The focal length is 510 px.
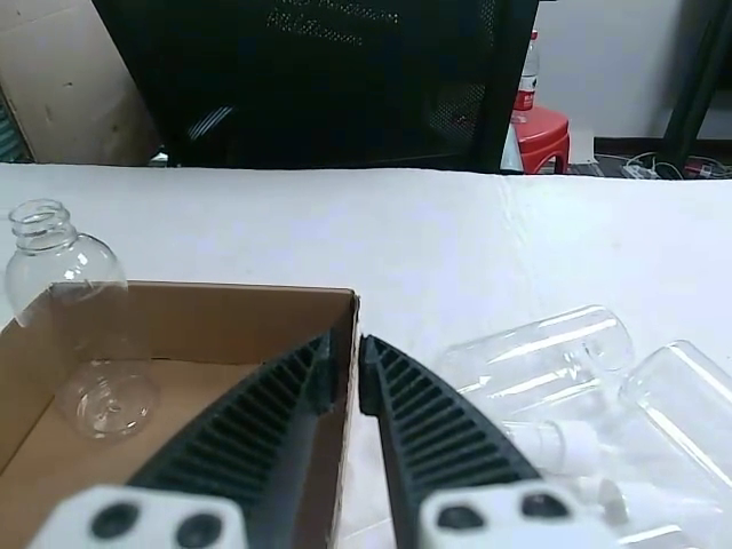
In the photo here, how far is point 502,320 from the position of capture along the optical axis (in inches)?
11.85

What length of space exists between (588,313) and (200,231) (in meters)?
0.271

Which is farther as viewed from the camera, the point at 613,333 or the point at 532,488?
the point at 613,333

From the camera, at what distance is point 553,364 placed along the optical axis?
0.274 meters

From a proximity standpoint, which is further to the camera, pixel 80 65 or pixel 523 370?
pixel 80 65

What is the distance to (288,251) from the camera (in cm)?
35.8

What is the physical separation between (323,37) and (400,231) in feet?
0.885

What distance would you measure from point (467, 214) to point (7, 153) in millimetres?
1013

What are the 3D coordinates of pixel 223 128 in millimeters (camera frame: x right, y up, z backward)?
(-187, 178, -628)

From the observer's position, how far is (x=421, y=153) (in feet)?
2.077

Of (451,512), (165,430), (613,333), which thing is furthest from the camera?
(613,333)

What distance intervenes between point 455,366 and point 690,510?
0.383ft

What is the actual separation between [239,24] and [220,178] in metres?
0.192

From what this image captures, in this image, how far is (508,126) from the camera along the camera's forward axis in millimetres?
598

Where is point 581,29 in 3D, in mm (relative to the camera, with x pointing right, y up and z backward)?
(693, 834, -1757)

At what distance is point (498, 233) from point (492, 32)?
0.252m

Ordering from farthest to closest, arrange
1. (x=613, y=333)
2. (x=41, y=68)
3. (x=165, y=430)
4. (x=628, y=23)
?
1. (x=628, y=23)
2. (x=41, y=68)
3. (x=613, y=333)
4. (x=165, y=430)

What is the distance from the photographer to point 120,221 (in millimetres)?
392

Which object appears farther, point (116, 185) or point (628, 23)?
point (628, 23)

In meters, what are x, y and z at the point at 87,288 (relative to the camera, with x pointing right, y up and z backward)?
(-0.110, -0.005, -0.196)

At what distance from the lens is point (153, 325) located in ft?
0.840

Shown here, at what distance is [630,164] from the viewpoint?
1953 mm

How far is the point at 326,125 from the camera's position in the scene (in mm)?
610
